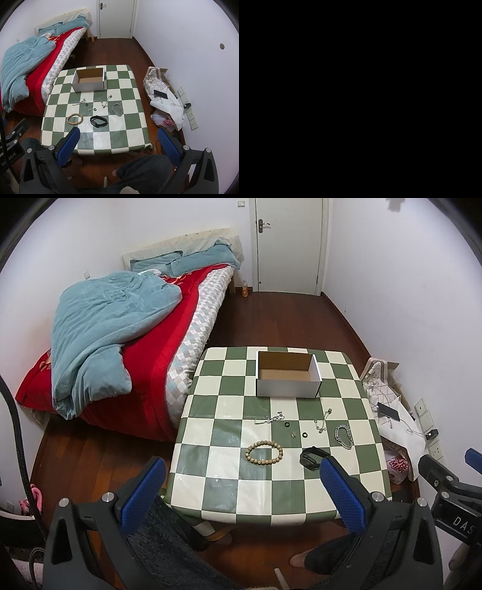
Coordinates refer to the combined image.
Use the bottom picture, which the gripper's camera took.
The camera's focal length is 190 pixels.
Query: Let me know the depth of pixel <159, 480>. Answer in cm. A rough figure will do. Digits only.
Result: 10
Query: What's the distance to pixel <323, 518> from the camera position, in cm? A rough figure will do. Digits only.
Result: 33
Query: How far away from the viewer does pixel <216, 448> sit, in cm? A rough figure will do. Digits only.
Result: 45
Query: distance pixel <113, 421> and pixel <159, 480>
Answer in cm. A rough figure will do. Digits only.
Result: 80
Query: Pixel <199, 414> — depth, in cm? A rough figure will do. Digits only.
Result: 51
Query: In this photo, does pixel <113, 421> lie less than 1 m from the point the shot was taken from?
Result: Yes.
